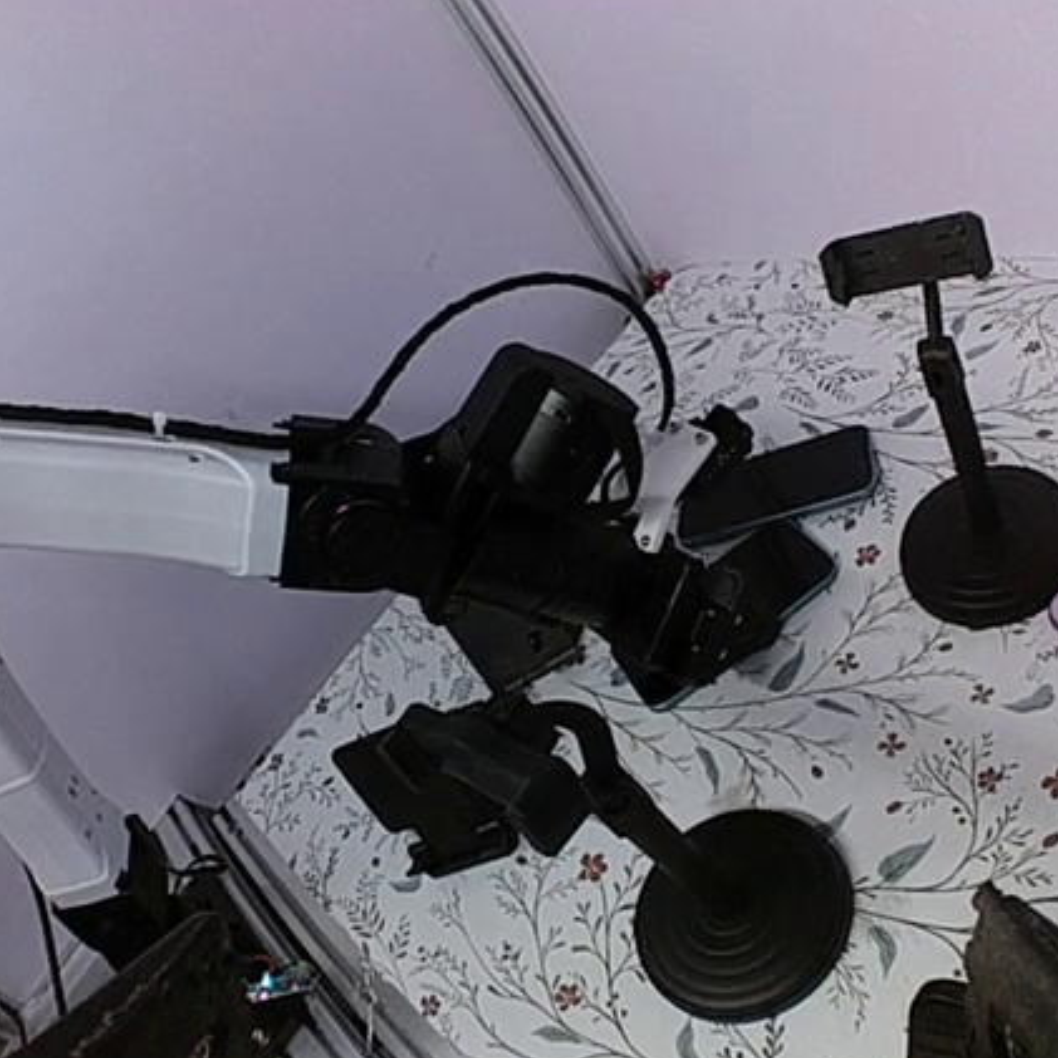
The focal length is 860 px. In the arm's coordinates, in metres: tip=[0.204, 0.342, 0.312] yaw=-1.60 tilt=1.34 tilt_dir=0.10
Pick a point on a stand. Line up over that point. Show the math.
Stand: pixel (745, 910)
Spot straight below the gripper: below the image
Gap right in the image ≈ -0.079 m
Gap up in the image ≈ 0.134 m
Image right, in the arm's axes = (cos(yaw), sin(yaw)) = (cos(-1.60), sin(-1.60)) = (-0.029, -1.000)
Image up, in the arm's axes = (-sin(yaw), cos(yaw)) = (1.000, -0.029)
Move = gap right × image right + gap up × image up = -0.079 × (-0.029, -1.000) + 0.134 × (1.000, -0.029) = (0.136, 0.075) m
Target = tip + move = (0.204, 0.342) + (0.136, 0.075) = (0.340, 0.417) m
Distance to move = √(0.136² + 0.075²) = 0.155 m
Lined up before the move (within 0.02 m)? 0.155 ≥ 0.02, so no
